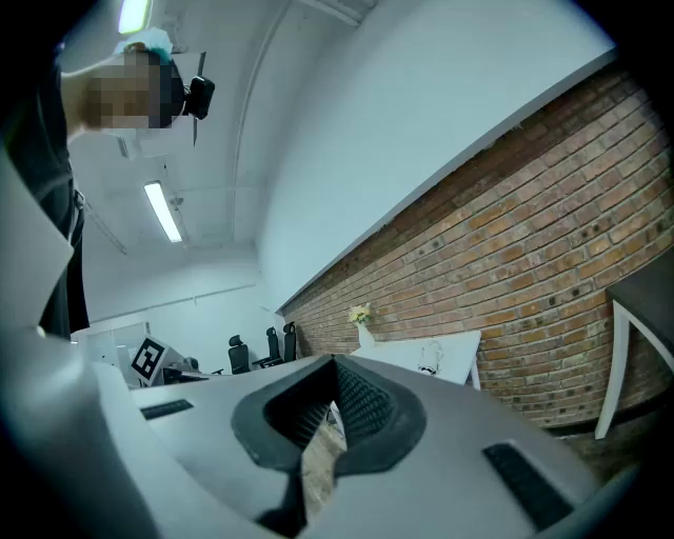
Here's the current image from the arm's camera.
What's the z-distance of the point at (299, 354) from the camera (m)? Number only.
2.583

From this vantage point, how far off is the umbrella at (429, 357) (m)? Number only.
0.496

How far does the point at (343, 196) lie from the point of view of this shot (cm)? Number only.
89.9

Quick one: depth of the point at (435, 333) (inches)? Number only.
28.8

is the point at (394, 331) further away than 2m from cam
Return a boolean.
False

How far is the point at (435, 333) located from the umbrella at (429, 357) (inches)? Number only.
11.7

